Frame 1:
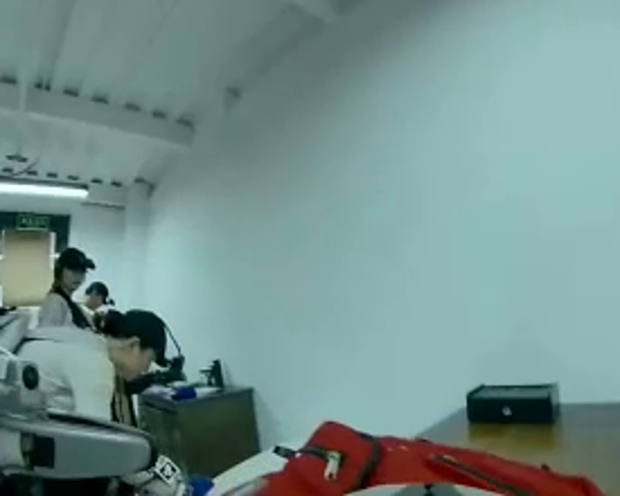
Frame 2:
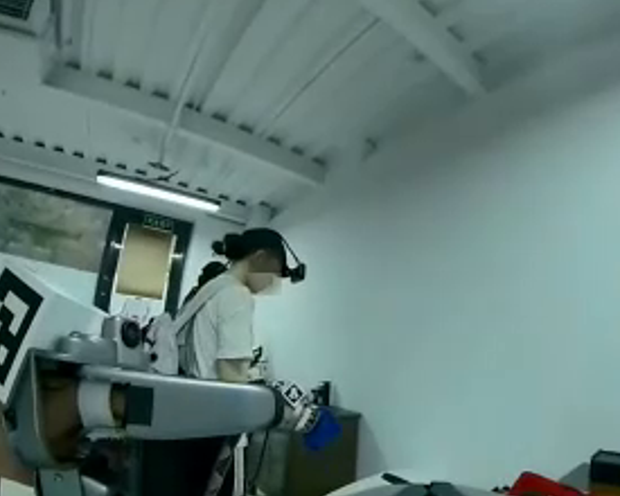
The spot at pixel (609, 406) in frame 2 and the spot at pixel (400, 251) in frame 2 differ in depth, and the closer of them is the spot at pixel (609, 406) in frame 2.
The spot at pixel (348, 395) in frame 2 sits 2.18 m from the camera.
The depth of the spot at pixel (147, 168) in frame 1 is 3.86 m.
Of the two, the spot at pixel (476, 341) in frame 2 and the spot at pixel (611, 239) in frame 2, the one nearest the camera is the spot at pixel (611, 239) in frame 2.
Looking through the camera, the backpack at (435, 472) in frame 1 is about 0.31 m away.
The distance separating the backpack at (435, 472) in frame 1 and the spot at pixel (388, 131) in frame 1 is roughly 1.33 m.
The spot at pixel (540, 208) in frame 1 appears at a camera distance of 0.89 m.
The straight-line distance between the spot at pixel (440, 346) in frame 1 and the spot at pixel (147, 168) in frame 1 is 3.74 m.
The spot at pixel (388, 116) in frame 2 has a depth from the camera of 2.56 m.
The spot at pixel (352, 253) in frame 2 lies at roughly 2.56 m from the camera.
